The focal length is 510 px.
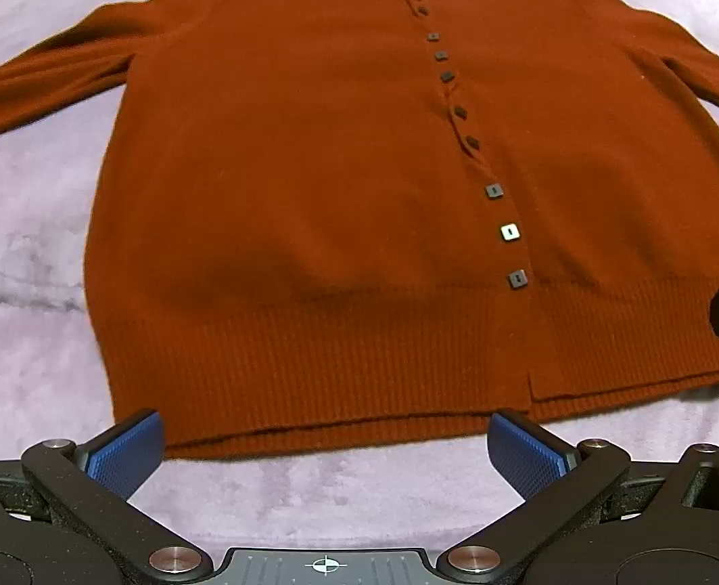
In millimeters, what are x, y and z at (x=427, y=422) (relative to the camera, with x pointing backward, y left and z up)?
(-250, -35, -66)

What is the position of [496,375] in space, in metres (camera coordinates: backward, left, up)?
(-0.259, -0.073, -0.044)

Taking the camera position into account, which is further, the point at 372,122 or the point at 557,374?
the point at 372,122

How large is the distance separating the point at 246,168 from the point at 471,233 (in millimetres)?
142

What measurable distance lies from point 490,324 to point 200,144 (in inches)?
8.40

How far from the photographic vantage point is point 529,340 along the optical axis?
268 mm

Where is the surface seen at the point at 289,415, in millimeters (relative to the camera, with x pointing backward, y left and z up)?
(-244, 34, -61)

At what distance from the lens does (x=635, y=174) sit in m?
0.319

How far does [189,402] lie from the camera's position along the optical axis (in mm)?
239

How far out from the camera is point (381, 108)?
336 mm

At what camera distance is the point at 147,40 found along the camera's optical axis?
376 millimetres

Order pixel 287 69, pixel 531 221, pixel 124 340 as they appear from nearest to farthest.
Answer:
pixel 124 340, pixel 531 221, pixel 287 69

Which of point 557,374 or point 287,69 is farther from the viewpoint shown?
point 287,69

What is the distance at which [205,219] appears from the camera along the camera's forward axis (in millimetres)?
283

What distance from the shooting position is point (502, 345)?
26.5cm

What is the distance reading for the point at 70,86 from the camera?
343 mm

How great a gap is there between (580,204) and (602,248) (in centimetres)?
3.3

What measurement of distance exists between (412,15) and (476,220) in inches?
9.29

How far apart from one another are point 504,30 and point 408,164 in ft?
0.687

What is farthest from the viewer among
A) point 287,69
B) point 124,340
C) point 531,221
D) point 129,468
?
point 287,69

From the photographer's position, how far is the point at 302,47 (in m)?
0.369

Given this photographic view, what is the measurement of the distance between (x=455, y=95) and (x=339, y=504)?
0.936ft

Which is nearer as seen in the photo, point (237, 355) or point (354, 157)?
point (237, 355)
